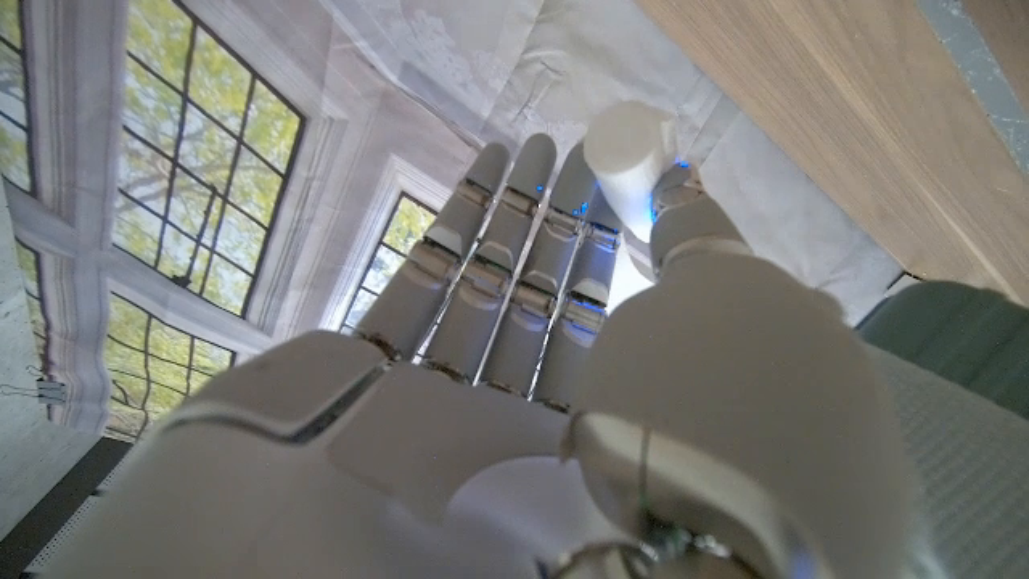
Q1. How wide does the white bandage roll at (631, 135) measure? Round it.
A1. approximately 0.02 m

